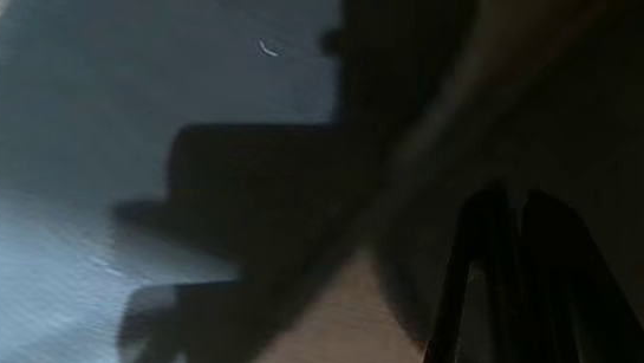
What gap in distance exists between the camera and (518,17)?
15.9cm

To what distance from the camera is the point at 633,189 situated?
16.8 cm

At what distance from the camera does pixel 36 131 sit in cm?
17.2

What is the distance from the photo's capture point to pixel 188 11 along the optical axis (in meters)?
0.164

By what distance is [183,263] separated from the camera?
17.8 cm

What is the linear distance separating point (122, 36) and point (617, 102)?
10.5 cm

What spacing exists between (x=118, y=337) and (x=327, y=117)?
0.231 ft

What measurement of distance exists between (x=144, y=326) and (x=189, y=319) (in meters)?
0.010

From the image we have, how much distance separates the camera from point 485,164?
0.551 feet

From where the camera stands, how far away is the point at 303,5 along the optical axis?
16.2 centimetres

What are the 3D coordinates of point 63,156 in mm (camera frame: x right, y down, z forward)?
(-53, -5, 172)

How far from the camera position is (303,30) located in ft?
0.536

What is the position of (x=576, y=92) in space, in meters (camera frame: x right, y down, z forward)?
(0.056, -0.020, 0.164)

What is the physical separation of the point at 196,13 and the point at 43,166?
46 mm

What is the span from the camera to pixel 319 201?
0.173 metres

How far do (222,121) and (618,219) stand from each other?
0.091m

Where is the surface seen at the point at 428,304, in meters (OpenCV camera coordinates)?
(0.025, 0.029, 0.176)

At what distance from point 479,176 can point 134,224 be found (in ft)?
0.249
